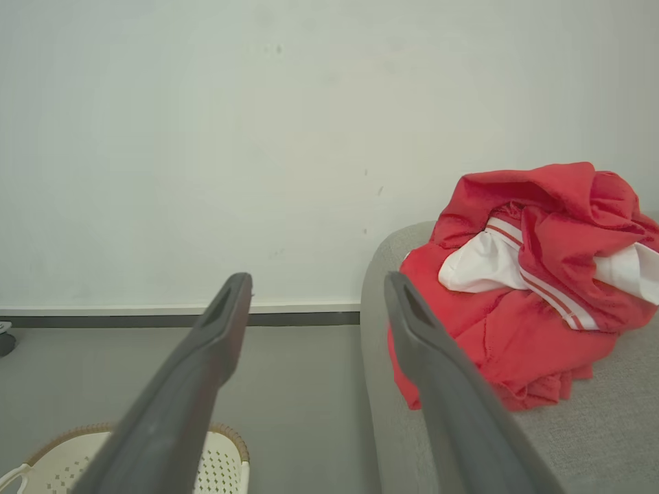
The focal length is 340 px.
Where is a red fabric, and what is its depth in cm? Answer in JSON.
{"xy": [568, 203], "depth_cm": 26.5}
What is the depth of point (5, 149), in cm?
64.3
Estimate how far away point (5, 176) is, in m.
0.671
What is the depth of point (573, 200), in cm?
26.2
